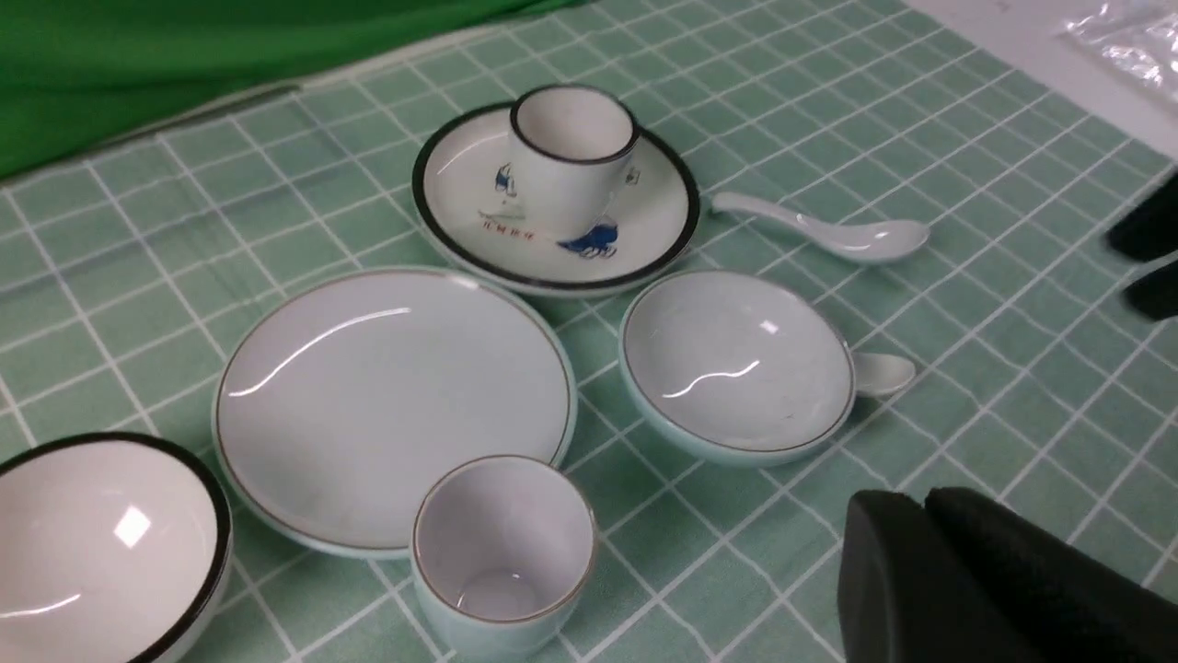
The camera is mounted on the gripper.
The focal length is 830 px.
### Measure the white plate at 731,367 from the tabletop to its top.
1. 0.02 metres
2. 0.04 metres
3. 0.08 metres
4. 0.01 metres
2

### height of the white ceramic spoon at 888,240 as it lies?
0.02 metres

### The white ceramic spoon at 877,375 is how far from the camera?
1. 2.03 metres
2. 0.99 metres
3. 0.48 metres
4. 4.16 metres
3

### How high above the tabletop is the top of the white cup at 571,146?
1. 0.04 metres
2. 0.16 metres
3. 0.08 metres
3

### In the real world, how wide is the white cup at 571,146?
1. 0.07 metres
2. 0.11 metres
1

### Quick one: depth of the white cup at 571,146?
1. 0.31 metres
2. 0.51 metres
2

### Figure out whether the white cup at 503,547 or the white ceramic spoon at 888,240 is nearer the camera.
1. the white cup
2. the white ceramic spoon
1

